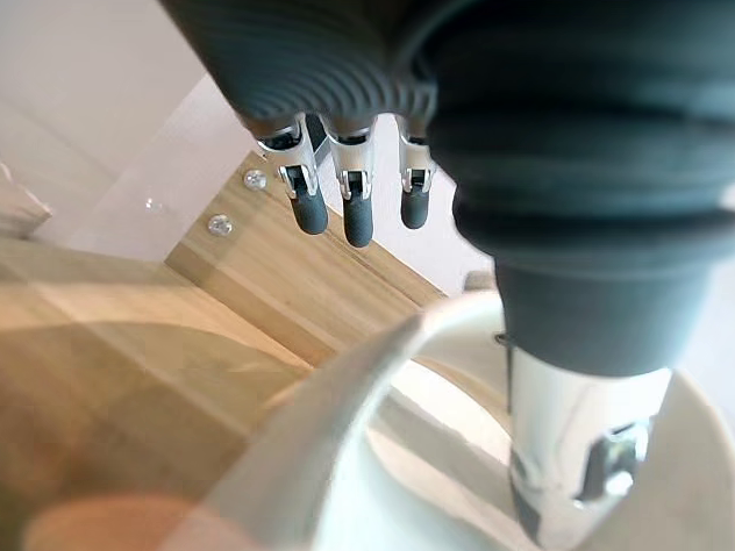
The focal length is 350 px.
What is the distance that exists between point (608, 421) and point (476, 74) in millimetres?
64

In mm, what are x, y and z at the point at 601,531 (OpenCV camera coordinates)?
(65, 71, 92)

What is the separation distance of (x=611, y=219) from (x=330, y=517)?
82 mm

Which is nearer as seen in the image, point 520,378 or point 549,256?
point 549,256

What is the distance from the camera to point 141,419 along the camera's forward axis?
0.067 meters

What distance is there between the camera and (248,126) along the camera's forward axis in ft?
0.285

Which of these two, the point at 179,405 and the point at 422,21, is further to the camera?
the point at 179,405

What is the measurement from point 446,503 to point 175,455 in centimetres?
8.9

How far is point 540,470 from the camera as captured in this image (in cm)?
8.3

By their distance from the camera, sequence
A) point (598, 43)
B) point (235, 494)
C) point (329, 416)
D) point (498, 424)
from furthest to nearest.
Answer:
point (498, 424) → point (329, 416) → point (235, 494) → point (598, 43)

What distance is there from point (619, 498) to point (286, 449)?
3.33 inches

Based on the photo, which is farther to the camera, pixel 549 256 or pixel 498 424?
pixel 498 424

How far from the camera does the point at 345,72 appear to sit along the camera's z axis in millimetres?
64

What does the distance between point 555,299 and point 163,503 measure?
6.9cm

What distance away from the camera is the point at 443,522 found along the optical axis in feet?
0.350

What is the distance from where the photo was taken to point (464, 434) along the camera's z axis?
0.491 feet

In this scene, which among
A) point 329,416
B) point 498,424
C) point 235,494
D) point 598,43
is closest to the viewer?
point 598,43

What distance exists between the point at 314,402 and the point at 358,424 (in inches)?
0.71

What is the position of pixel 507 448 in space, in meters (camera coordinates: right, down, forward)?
(0.064, 0.078, 0.155)

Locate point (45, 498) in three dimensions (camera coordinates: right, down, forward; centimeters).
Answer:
(-4.1, 2.9, 4.5)

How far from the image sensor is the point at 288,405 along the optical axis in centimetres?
10.5

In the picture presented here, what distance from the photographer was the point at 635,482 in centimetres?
10.0

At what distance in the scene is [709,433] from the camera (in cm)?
13.0
